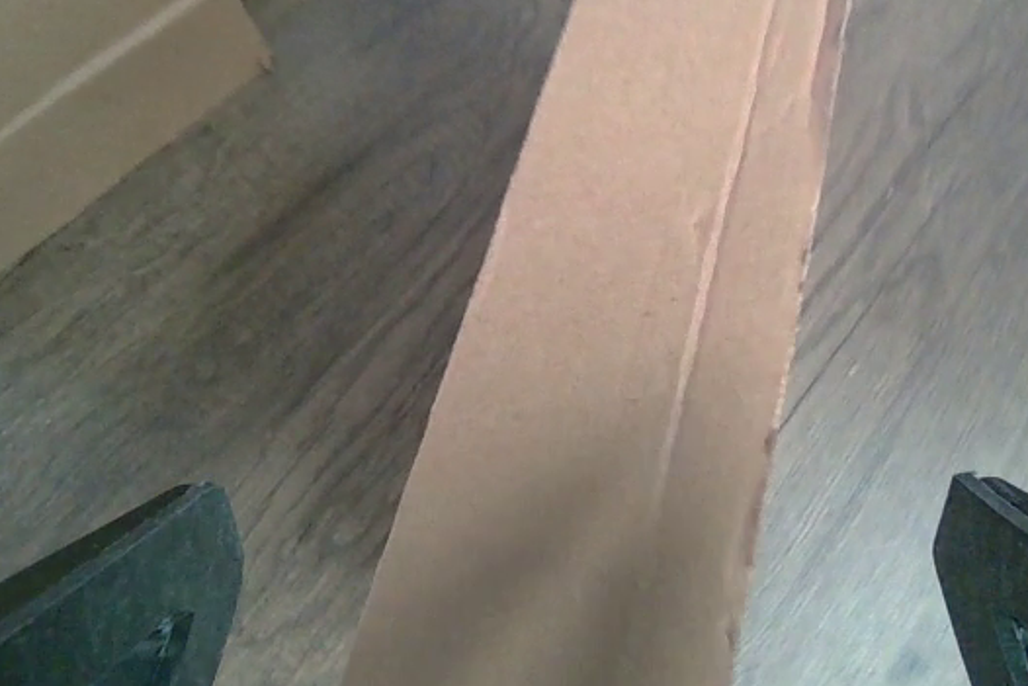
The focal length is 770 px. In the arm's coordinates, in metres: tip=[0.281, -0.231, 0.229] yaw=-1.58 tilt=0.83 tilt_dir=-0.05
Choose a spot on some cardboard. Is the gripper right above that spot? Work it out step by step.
Cardboard: at (565, 569)
Spot straight below the gripper: (578, 538)
Error right in the image: about -0.002 m
Error up in the image: about -0.005 m
Image right, in the arm's axes = (cos(yaw), sin(yaw)) = (cos(-1.58), sin(-1.58)) = (-0.009, -1.000)
Image up, in the arm's axes = (-sin(yaw), cos(yaw)) = (1.000, -0.009)
Move = error right * image right + error up * image up = -0.002 * (-0.009, -1.000) + (-0.005) * (1.000, -0.009) = (-0.005, 0.002) m
New position = tip + move = (0.281, -0.231) + (-0.005, 0.002) = (0.276, -0.229) m
Distance to move = sqrt((-0.005)^2 + 0.002^2) = 0.005 m
Lined up (within 0.02 m)? 0.005 < 0.02, so yes
